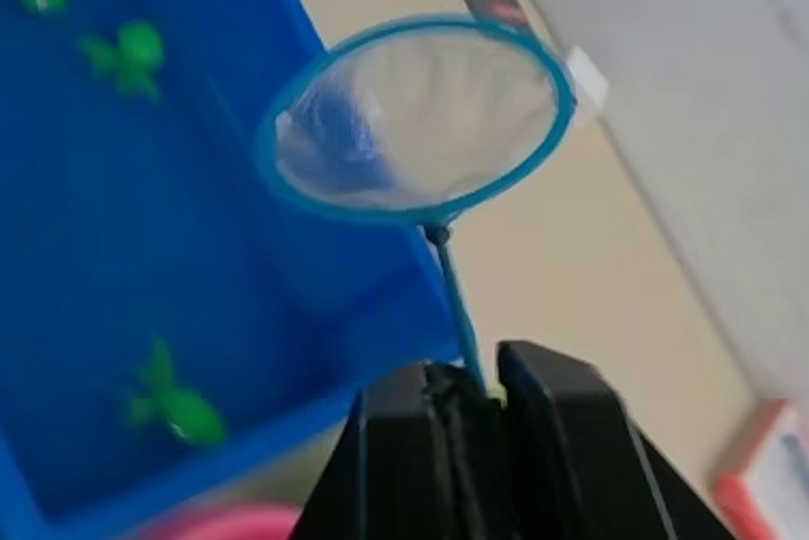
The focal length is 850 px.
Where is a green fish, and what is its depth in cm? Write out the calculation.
Position in the image: (133, 58)
Opposite edges: (90, 61), (163, 61)
Size in pixels = 163 − 90 = 73 px
True size ≈ 3.0 cm
Depth = focal length × true size / size in pixels = 850 × 3.0 / 73 = 34.9 cm
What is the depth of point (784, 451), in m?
0.660
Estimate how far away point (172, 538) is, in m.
0.233
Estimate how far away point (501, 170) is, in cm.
20.1
